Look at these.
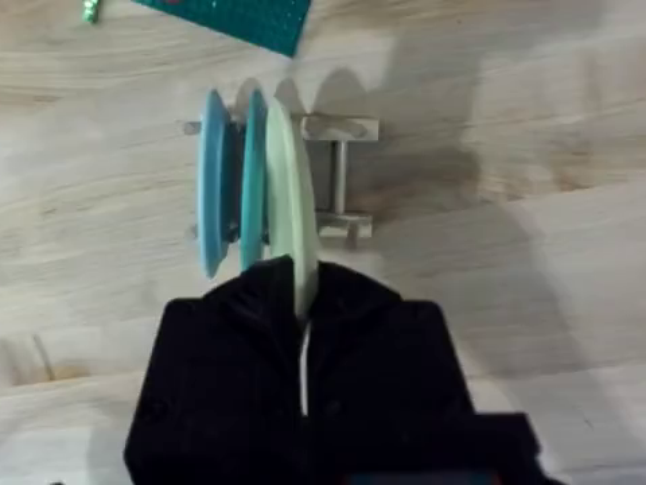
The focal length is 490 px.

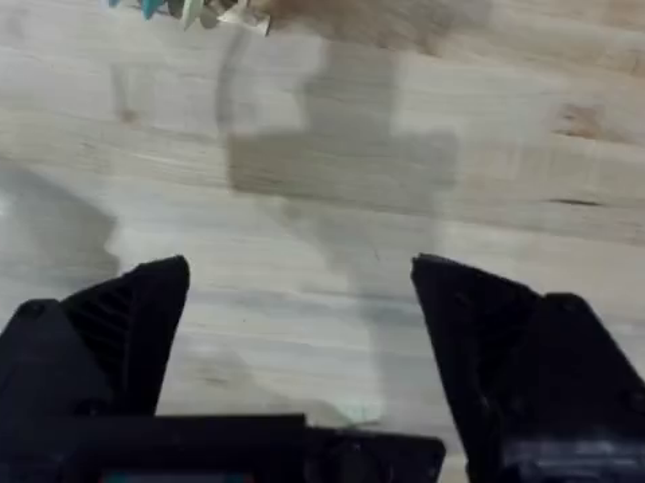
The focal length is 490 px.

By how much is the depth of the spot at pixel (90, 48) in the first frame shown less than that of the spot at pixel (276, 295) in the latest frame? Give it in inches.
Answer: 4.5 inches
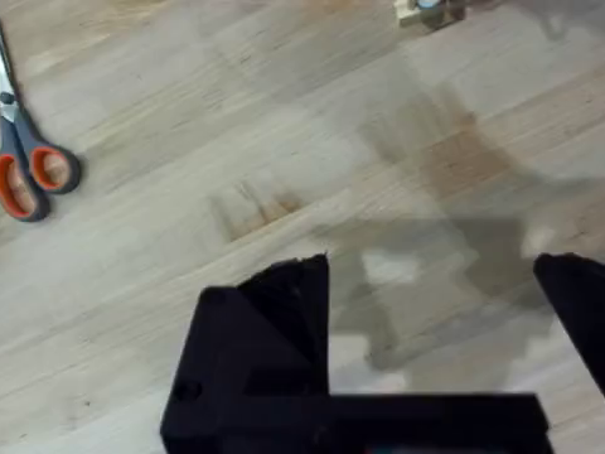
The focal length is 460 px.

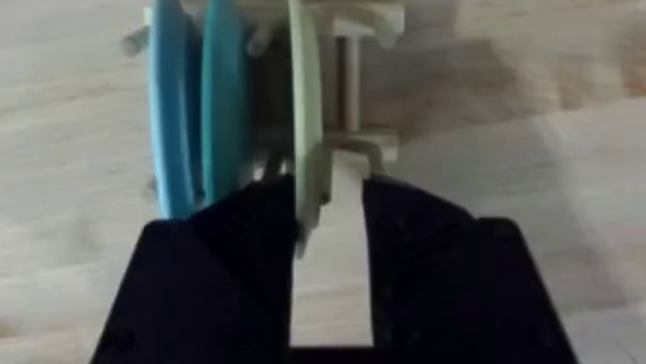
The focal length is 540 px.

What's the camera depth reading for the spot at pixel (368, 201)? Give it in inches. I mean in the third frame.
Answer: 15.5 inches
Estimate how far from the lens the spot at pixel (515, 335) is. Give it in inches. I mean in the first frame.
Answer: 14.8 inches
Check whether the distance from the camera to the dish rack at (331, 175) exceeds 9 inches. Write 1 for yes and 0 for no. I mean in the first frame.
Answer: 1
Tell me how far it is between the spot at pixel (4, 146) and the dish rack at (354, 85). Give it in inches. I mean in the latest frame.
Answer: 8.1 inches
